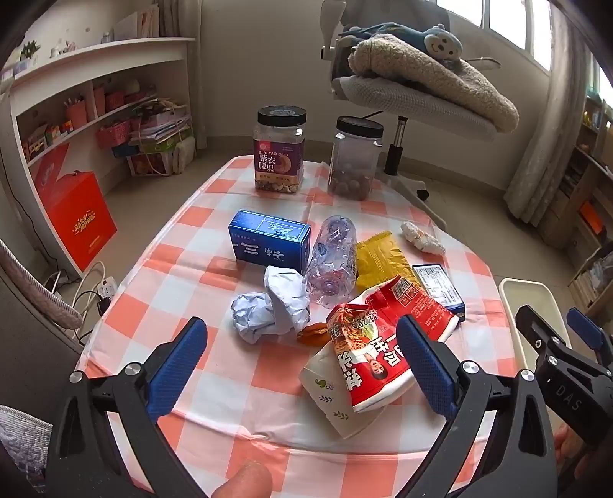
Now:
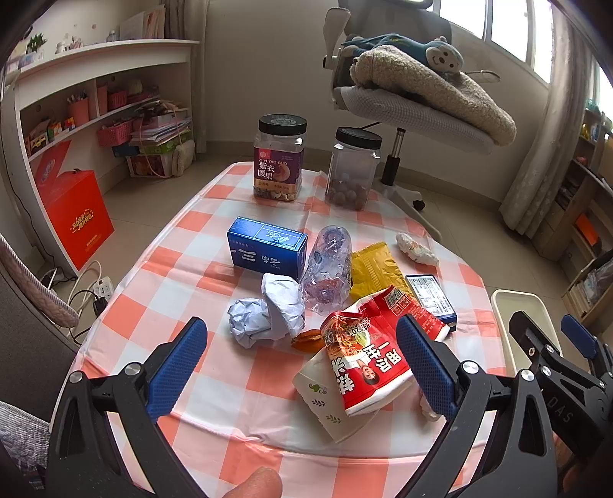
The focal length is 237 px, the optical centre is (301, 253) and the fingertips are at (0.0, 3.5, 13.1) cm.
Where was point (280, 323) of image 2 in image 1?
[284, 316]
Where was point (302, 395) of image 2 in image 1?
[309, 391]
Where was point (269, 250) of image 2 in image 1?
[271, 243]
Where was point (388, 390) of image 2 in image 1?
[395, 386]
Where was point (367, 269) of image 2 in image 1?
[372, 259]
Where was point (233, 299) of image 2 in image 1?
[236, 294]
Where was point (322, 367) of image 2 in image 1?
[328, 361]
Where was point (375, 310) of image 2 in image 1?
[382, 302]
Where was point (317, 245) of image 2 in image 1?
[320, 236]
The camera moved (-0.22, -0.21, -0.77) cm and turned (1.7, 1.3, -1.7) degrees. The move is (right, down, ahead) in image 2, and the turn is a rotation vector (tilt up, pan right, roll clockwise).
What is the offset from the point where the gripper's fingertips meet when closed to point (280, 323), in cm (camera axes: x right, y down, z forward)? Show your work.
In image 1: (284, 316)
Lens distortion: small
With the camera's turn undone = (284, 316) rotated by (-1.7, -1.3, 1.7) degrees = (276, 323)
Parallax in x = 276 - 280 = -4 px, too small to triangulate
Estimated depth ≈ 23.5 cm
Right of the camera ≈ -2.2 cm
Down from the camera ≈ 7.1 cm
From the fingertips = (right, down, depth) - fingertips = (-2.2, 7.1, 23.5) - (0.0, 3.5, 13.1) = (-2.2, 3.6, 10.4) cm
Is that point where the fingertips would close? no
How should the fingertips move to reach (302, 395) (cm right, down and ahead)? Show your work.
In image 1: (309, 391)
Lens distortion: too large to triangulate
Estimated depth ≈ 19.9 cm
Right of the camera ≈ 0.1 cm
Down from the camera ≈ 13.8 cm
From the fingertips = (right, down, depth) - fingertips = (0.1, 13.8, 19.9) - (0.0, 3.5, 13.1) = (0.1, 10.3, 6.8) cm
Is that point where the fingertips would close? no
